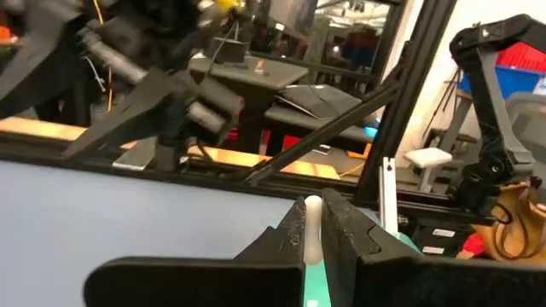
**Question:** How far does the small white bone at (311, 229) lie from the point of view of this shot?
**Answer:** Judging by eye, the small white bone at (311, 229) is 8.8 cm from the camera.

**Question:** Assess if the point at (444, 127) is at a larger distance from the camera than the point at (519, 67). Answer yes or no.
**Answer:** yes

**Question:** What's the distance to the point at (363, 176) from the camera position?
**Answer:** In camera coordinates, the point at (363, 176) has a depth of 50.5 cm.

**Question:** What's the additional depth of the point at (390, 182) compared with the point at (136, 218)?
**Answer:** The additional distance from the camera to the point at (390, 182), beyond the point at (136, 218), is 8.8 cm.

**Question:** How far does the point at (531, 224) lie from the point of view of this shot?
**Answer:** The point at (531, 224) appears at a camera distance of 95.6 cm.

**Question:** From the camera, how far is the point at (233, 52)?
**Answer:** The point at (233, 52) lies at roughly 84.5 cm from the camera.

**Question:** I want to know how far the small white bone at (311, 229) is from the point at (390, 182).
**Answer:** The direct distance between the small white bone at (311, 229) and the point at (390, 182) works out to 41.3 cm.

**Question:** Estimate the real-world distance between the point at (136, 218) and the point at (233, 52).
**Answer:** The distance from the point at (136, 218) to the point at (233, 52) is 62.4 cm.

